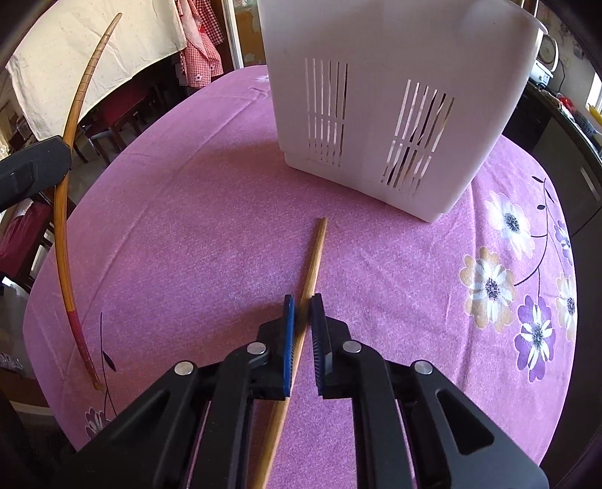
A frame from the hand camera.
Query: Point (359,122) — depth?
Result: 11.3cm
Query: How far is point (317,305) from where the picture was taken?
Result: 10.9cm
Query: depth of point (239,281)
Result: 13.9cm
